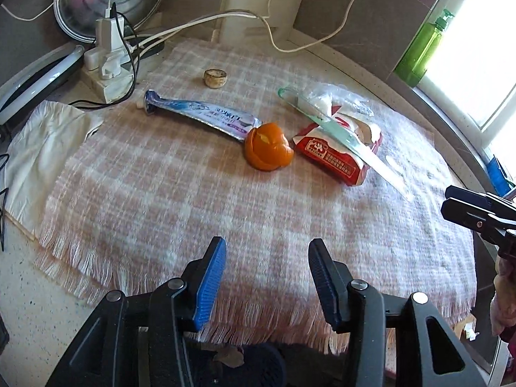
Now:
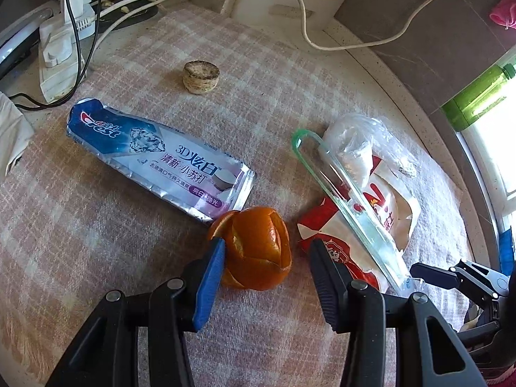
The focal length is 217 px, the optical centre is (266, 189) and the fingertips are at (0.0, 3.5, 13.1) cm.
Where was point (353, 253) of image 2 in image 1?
[330, 144]
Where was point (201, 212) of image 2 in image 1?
[236, 135]
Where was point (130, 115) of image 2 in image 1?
[179, 99]
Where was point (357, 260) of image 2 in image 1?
[334, 147]
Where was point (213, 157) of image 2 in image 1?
[236, 113]
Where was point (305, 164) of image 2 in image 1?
[290, 103]
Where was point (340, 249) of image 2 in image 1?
[321, 142]
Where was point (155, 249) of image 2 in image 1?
[211, 158]
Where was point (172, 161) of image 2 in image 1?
[214, 113]
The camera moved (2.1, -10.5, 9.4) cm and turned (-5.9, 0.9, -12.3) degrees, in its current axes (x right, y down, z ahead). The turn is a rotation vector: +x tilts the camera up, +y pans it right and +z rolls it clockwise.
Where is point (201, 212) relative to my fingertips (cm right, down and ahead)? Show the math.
Match in image 1: (236, 135)
Lens distortion: small
Without the rotation = (236, 135) rotated by (5.9, -0.9, 12.3) degrees = (247, 105)
Disparity in y = 105 − 212 = -107 px
Pixels from centre = 105 − 189 = -84 px
Depth = (focal length × move down − pixels from centre × move ahead) ÷ disparity = (217 × (-10.5) − (-84) × 9.4) ÷ (-107) = (-2278.5 − (-789.6)) ÷ (-107) = -1488.9 ÷ (-107) = 13.9 cm
Right of the camera ≈ -4.3 cm
Down from the camera ≈ 1.6 cm
Offset = (right, down, depth) − fingertips = (-4.3, 1.6, 13.9) − (0.0, 3.5, 13.1) = (-4.3, -1.9, 0.8) cm
Is that point where the fingertips would close? maybe
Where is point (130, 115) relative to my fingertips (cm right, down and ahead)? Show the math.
Match in image 1: (179, 99)
Lens distortion: too large to triangulate
Estimated depth ≈ 13.9 cm
Right of the camera ≈ -10.7 cm
Down from the camera ≈ -5.8 cm
Offset = (right, down, depth) − fingertips = (-10.7, -5.8, 13.9) − (0.0, 3.5, 13.1) = (-10.7, -9.3, 0.8) cm
Is that point where the fingertips would close? no
